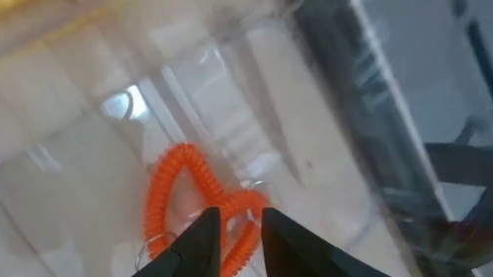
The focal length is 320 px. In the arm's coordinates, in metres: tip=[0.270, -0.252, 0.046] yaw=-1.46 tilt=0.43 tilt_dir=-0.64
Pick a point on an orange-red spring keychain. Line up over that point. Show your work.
Orange-red spring keychain: pixel (241, 201)
Going straight down, the gripper lands at: (203, 195)
Error right in the image: about 0.019 m
Error up in the image: about -0.003 m
Image right, in the arm's axes = (cos(yaw), sin(yaw)) = (cos(-1.46), sin(-1.46)) = (0.111, -0.994)
Image up, in the arm's axes = (-sin(yaw), cos(yaw)) = (0.994, 0.111)
Move = error right * image right + error up * image up = 0.019 * (0.111, -0.994) + (-0.003) * (0.994, 0.111) = (-0.001, -0.019) m
Goal = tip + move = (0.270, -0.252) + (-0.001, -0.019) = (0.269, -0.271) m
Length of the move = sqrt((-0.001)^2 + (-0.019)^2) = 0.019 m
Lined up to begin with (within 0.02 m)? 0.019 < 0.02, so yes
